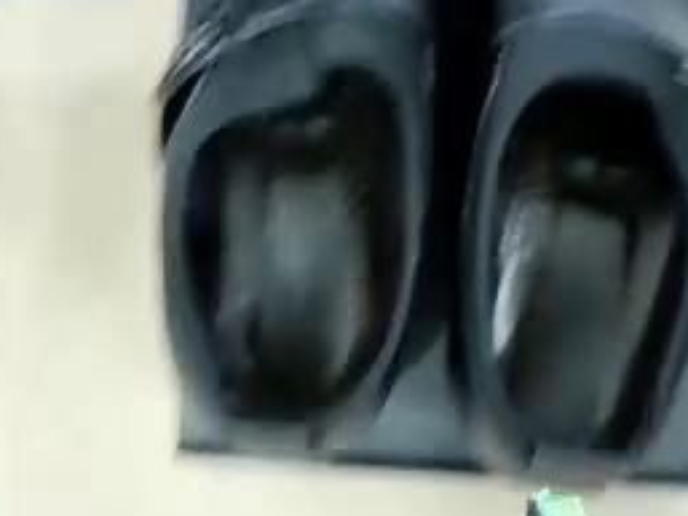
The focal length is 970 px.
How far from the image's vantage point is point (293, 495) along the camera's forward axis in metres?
0.384

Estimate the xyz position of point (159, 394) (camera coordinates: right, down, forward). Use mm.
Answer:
(-76, 57, 395)

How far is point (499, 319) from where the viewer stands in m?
0.249

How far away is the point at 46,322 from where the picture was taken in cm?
40.5

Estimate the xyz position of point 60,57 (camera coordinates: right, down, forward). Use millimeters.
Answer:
(-130, -94, 428)

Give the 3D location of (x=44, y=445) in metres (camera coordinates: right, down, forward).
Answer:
(-0.127, 0.081, 0.395)

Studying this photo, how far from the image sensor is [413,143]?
23.7cm

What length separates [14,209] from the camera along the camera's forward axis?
0.416 meters

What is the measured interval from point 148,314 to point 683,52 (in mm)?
252

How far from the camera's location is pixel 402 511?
0.379 metres

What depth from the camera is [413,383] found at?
1.046 ft

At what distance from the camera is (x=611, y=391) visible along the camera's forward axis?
0.253 m

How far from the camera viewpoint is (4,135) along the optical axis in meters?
0.423
